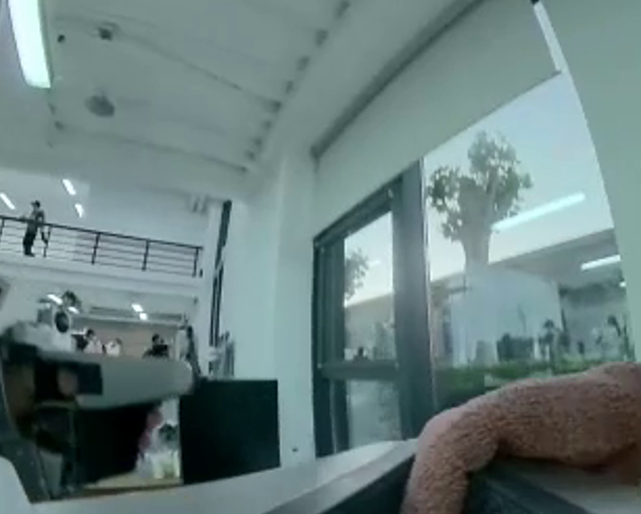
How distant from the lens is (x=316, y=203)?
221.5 cm

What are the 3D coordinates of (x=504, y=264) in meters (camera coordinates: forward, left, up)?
(0.885, -0.575, -0.015)

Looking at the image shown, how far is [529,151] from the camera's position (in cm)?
82.0

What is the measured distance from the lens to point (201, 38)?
1880 millimetres

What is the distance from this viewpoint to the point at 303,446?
1.816m

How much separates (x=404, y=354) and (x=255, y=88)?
209.1 centimetres

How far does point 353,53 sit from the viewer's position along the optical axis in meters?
1.581

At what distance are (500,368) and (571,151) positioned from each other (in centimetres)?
72.0

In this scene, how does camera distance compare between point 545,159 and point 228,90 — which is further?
point 228,90

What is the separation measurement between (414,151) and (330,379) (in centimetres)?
139.1

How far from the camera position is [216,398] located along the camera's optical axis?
1241 millimetres

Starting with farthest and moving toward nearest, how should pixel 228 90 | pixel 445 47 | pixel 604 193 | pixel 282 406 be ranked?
pixel 228 90
pixel 282 406
pixel 445 47
pixel 604 193

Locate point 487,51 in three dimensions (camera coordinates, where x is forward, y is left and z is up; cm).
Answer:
(97.9, -56.0, 80.9)

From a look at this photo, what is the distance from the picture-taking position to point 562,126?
27.91 inches

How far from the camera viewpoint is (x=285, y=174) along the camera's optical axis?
2283mm

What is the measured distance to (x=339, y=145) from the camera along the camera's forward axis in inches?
80.44

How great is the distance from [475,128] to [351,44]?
877mm

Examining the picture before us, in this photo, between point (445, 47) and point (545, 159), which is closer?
point (545, 159)

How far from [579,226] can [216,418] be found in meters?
1.439

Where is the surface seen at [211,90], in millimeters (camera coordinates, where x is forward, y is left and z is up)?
(2314, 845, 1187)

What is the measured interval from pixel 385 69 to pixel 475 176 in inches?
38.21

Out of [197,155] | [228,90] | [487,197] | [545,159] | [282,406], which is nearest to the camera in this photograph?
[545,159]
